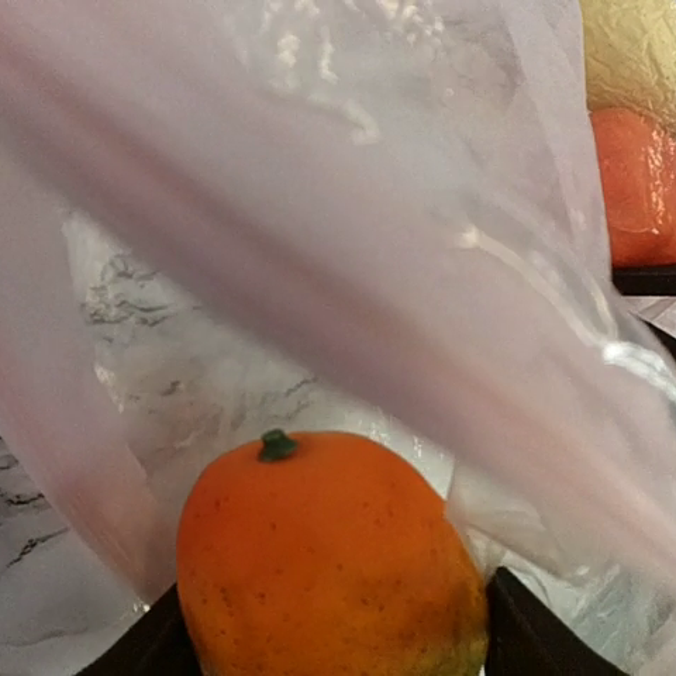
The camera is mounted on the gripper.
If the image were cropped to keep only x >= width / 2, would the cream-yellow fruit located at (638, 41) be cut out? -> no
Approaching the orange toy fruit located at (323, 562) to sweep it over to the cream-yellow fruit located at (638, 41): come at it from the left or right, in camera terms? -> left
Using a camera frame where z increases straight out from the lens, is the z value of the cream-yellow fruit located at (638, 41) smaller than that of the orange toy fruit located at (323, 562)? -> no
